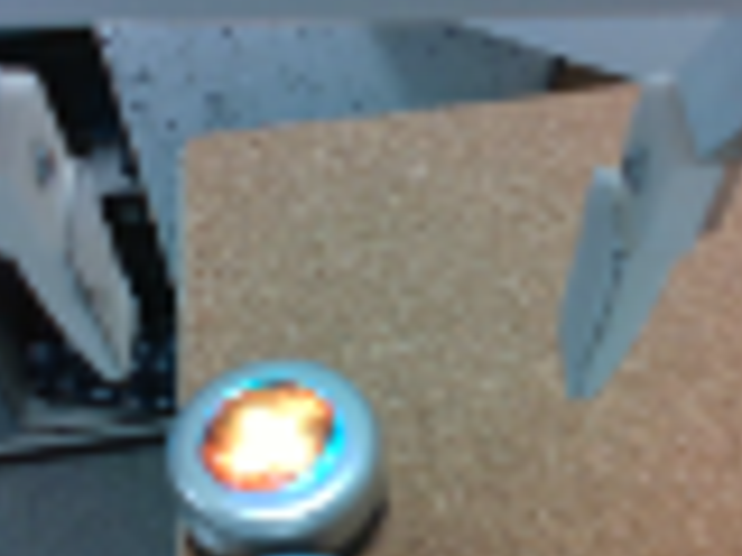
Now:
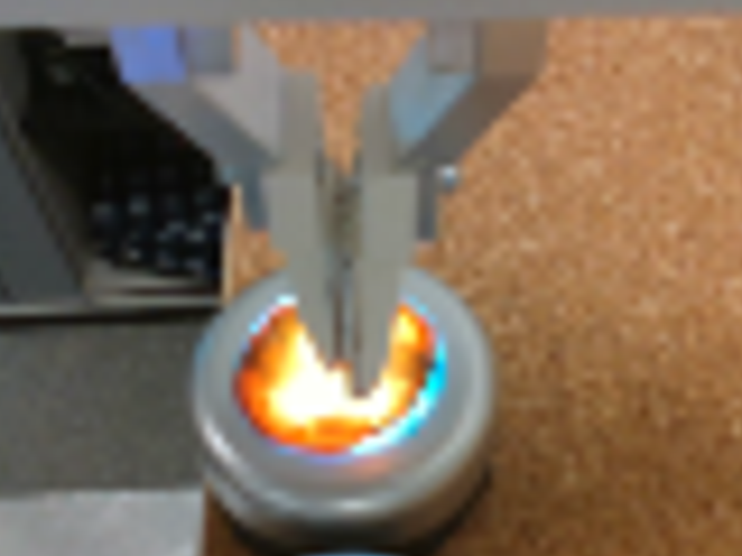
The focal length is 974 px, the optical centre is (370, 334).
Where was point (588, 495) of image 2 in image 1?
[453, 516]
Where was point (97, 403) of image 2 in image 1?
[39, 539]
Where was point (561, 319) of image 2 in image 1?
[428, 396]
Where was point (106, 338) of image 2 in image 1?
[45, 474]
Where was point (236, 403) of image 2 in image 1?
[201, 467]
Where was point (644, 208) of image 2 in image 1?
[484, 313]
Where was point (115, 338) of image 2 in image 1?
[54, 473]
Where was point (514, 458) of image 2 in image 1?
[401, 496]
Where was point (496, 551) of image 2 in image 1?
out of view
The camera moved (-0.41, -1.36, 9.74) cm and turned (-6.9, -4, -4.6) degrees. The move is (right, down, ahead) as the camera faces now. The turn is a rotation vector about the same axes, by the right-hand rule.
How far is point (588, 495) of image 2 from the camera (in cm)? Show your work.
Match in image 1: (453, 516)
Lens distortion: small
Corrected for the turn = (453, 516) rotated by (6.9, 4, 4.6) degrees = (510, 406)
Parallax in y = 406 - 495 = -89 px
Pixels from centre = 406 - 334 = 72 px
Depth = (focal length * move down - pixels from centre * move ahead) / parallax = (974 * (-1.36) - 72 * 9.74) / (-89) = (-1324.64 - 701.28) / (-89) = -2025.92 / (-89) = 22.8 cm
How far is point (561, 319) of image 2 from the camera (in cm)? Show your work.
Match in image 1: (428, 396)
Lens distortion: small
Corrected for the turn = (428, 396) rotated by (6.9, 4, 4.6) degrees = (496, 286)
Parallax in x = 496 - 561 = -65 px
Pixels from centre = 496 - 370 = 126 px
Depth = (focal length * move right - pixels from centre * move ahead) / parallax = (974 * (-0.41) - 126 * 9.74) / (-65) = (-399.34 - 1227.24) / (-65) = -1626.58 / (-65) = 25.0 cm
